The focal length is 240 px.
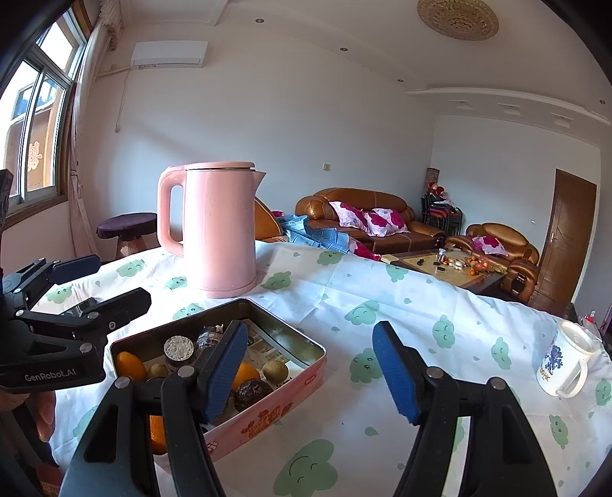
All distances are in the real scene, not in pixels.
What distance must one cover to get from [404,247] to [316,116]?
193.5 centimetres

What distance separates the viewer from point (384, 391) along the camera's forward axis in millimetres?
230

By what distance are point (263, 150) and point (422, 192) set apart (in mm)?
3193

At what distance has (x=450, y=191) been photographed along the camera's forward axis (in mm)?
3715

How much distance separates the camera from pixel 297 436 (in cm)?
17.3

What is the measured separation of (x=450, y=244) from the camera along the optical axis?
9.692ft

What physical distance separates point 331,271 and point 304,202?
2.378 metres

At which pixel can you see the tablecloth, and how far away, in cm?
(383, 291), 40.5 cm

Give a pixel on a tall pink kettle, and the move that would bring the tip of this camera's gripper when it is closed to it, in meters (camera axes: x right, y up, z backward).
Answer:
[218, 229], offset (-0.144, 0.089, -0.223)

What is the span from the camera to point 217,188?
32.8cm

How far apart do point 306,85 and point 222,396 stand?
3153 millimetres

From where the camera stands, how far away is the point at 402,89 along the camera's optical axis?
2.988 metres

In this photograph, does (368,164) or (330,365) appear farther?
(368,164)

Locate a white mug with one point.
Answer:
(566, 359)

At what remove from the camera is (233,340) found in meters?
0.097

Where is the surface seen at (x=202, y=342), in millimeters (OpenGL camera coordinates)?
(-117, -87, -229)

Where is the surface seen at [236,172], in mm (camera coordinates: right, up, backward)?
(-112, 140, -332)

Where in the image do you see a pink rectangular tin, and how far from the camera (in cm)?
(291, 398), 19.4 cm

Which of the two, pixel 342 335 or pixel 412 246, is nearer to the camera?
pixel 342 335

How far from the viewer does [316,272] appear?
450 millimetres

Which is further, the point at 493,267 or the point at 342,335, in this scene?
the point at 493,267
